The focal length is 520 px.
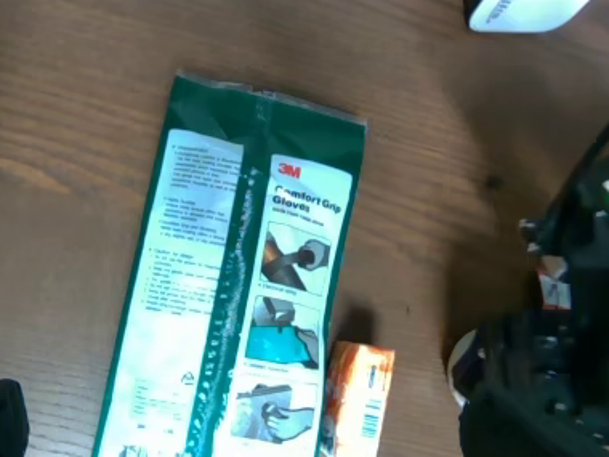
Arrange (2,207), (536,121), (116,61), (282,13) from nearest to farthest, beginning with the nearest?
(2,207), (116,61), (282,13), (536,121)

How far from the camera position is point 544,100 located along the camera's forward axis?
0.456 metres

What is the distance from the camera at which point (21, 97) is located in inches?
13.78

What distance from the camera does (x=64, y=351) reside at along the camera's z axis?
0.332 metres

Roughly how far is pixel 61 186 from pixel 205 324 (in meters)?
0.145

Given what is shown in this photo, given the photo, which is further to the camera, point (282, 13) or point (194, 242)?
point (282, 13)

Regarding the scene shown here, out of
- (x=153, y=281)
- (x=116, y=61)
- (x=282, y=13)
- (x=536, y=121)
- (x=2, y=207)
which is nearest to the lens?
(x=153, y=281)

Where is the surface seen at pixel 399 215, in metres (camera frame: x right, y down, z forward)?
(0.071, -0.010, 0.408)

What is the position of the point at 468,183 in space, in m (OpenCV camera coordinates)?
(0.127, -0.035, 0.426)

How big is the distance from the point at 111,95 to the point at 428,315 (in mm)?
285

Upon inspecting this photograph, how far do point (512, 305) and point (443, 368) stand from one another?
7.5 cm

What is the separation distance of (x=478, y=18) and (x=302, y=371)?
31.1cm

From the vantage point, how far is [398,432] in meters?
0.381

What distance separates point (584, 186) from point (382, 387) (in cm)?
16.9

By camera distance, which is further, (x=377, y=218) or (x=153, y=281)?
(x=377, y=218)

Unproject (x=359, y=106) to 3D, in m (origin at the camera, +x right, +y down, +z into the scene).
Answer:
(0.041, -0.095, 0.414)

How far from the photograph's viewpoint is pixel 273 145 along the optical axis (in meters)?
0.347

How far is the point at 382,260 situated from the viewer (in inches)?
15.67

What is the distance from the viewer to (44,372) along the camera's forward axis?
327 millimetres

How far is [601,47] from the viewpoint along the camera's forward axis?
0.480 m

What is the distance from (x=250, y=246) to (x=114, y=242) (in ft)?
0.333

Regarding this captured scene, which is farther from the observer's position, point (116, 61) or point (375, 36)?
point (375, 36)

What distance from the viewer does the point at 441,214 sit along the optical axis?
416mm
